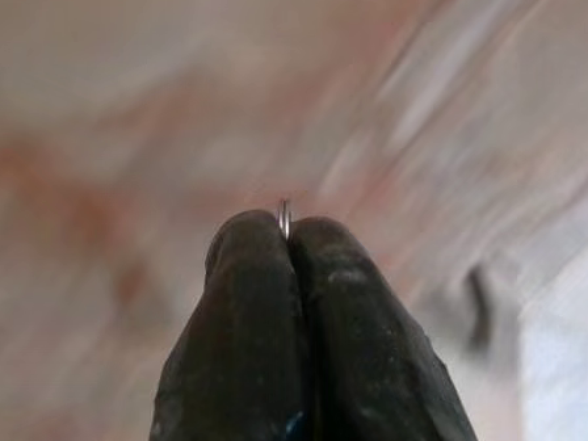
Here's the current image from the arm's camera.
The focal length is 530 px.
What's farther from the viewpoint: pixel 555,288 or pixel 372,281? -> That would be pixel 555,288.
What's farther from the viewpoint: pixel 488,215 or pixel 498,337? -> That would be pixel 498,337.
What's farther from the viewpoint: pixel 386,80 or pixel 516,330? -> That would be pixel 516,330.
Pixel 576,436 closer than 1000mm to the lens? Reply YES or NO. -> YES.
